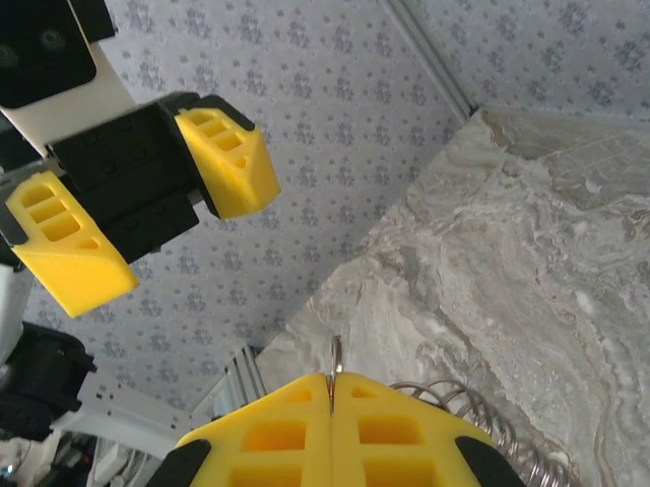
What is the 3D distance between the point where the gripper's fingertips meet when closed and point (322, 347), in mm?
655

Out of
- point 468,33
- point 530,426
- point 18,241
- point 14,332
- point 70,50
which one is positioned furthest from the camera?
point 468,33

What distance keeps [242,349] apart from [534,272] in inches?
25.15

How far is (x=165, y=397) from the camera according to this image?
0.882 m

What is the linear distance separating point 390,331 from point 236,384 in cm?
39.1

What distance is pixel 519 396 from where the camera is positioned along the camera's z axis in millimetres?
453

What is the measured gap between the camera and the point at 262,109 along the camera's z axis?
736mm

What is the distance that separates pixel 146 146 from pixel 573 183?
584 millimetres

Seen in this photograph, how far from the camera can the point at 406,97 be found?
0.834 metres

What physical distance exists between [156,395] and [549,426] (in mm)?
776

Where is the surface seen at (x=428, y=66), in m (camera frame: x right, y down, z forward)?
(0.211, -0.370, 0.820)

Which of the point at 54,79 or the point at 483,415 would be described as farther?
the point at 483,415

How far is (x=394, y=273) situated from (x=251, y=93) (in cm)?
41.7

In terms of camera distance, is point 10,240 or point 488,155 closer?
point 10,240

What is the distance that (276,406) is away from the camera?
0.246ft

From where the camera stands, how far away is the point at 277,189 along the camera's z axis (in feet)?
0.602

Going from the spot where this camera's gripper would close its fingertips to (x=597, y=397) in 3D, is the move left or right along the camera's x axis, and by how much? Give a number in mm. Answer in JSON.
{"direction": "right", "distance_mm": 277}

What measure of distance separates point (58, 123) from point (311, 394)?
176mm

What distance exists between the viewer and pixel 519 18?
0.587 metres

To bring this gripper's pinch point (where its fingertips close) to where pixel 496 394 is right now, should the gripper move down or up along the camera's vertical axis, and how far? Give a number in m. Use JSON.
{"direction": "down", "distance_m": 0.145}

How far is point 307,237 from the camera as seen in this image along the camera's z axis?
0.867 meters

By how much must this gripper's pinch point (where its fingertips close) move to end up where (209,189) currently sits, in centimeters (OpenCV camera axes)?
(-6.0, -6.3, 10.7)

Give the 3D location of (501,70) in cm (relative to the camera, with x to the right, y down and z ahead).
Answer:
(31.8, -31.6, 71.5)

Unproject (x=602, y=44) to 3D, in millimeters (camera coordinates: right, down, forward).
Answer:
(365, -264, 519)

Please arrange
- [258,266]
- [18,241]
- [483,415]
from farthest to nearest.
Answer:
1. [258,266]
2. [483,415]
3. [18,241]

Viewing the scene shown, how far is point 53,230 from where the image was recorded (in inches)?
5.49
